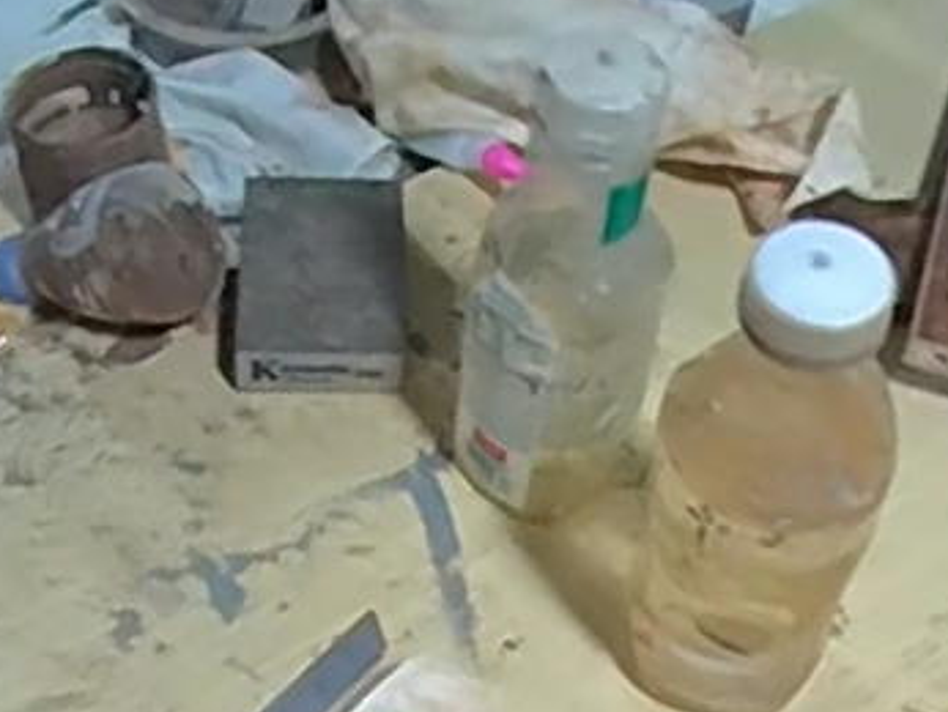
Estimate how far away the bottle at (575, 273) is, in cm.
55.8
